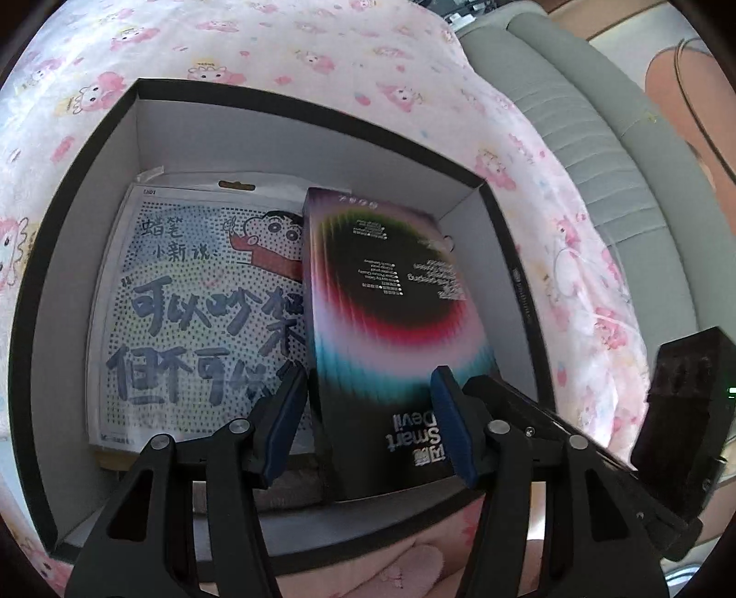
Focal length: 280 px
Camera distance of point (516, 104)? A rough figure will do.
Looks like 57 cm.
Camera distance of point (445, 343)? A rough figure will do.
Looks like 14 cm.
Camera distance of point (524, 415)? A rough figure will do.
Looks like 10 cm.
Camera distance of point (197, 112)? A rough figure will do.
Looks like 13 cm.
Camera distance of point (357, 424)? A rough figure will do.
Looks like 10 cm.
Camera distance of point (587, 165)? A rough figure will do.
Looks like 45 cm.
